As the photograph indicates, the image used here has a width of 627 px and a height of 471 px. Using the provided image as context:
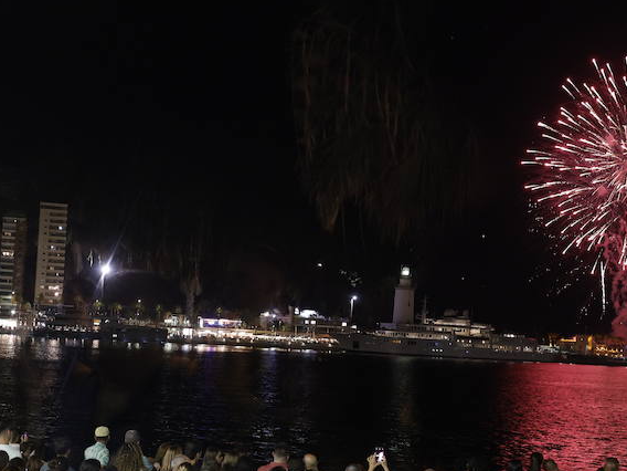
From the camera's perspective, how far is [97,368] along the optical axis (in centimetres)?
4757

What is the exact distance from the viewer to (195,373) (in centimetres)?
5037

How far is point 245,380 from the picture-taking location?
1878 inches

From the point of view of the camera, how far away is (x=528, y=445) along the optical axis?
33.5 m

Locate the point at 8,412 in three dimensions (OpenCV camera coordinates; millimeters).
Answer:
(-8534, 4958, 24518)

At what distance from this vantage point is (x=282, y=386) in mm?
46489

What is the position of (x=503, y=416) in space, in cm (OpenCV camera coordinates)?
(884, 856, 4389)

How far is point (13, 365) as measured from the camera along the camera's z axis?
1621 inches

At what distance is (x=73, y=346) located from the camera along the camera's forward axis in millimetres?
64340

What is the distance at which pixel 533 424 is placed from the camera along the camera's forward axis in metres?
41.6

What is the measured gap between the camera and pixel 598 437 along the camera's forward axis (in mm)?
38683

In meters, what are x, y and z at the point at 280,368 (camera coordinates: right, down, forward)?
(-2.35, 9.36, 63.62)
